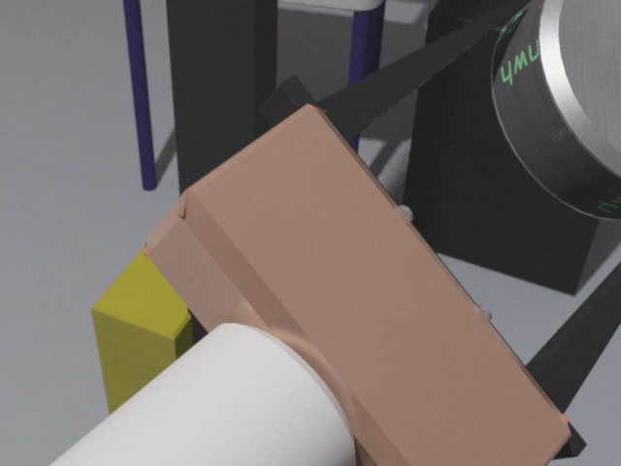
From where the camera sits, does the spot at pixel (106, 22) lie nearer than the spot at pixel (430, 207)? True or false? false
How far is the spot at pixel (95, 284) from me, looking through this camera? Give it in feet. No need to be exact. approx. 5 ft
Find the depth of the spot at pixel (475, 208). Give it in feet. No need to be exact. approx. 5 ft
